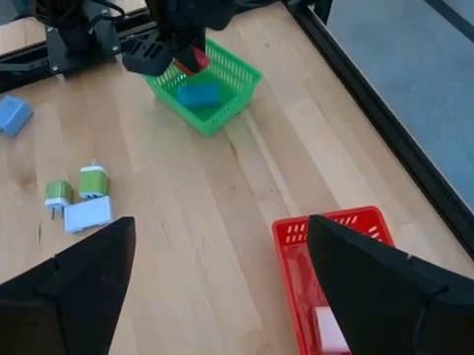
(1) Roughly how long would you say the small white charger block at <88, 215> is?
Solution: Around 6.3 centimetres
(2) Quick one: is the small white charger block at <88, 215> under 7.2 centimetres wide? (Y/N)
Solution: Y
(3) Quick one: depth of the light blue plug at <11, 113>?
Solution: Around 50.2 centimetres
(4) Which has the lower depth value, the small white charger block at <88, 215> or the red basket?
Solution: The red basket
